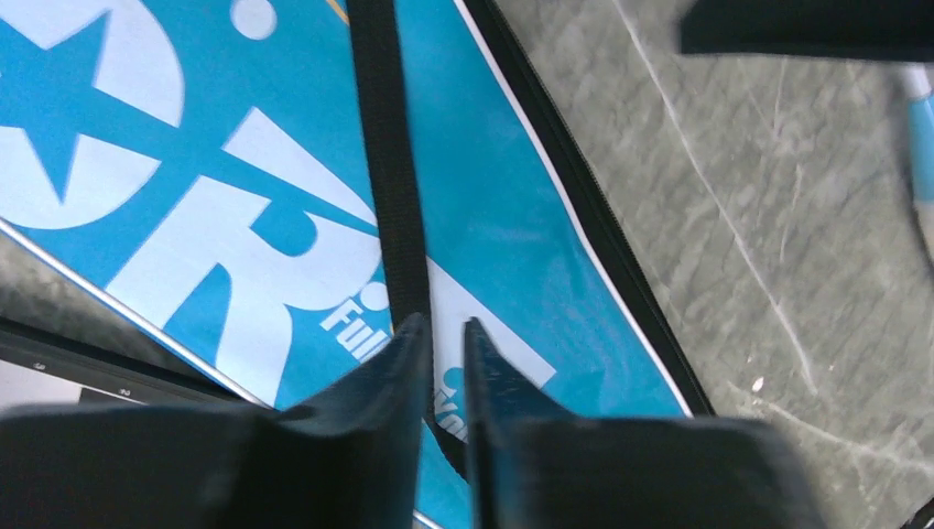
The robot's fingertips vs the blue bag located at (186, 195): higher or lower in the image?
Lower
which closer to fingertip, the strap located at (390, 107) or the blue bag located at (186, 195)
The strap
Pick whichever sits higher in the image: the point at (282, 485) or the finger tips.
The finger tips
